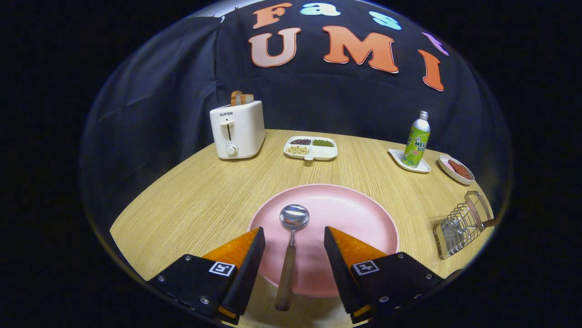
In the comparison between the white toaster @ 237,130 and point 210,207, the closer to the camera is point 210,207.
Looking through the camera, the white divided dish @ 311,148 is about 428 mm away.
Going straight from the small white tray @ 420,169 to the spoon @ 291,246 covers 450 mm.
